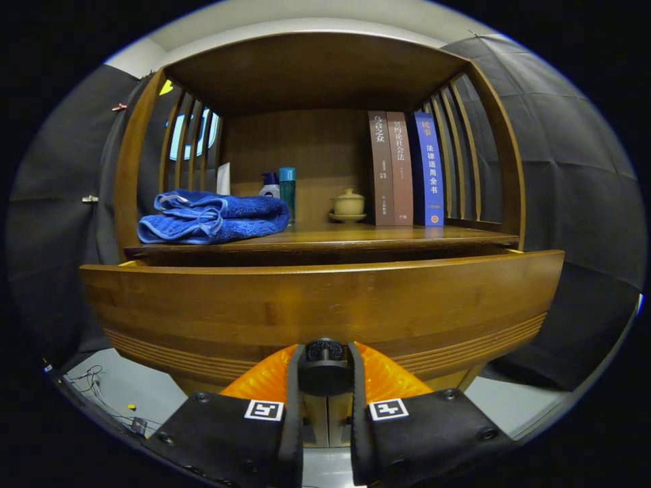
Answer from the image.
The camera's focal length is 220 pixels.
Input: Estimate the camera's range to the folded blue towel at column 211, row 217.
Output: 21.8 cm
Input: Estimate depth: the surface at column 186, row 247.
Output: 20.7 cm
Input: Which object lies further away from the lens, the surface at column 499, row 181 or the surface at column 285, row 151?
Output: The surface at column 499, row 181
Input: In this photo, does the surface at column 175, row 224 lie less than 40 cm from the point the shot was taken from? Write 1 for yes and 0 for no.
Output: 1
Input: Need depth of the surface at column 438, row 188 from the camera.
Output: 36.3 cm
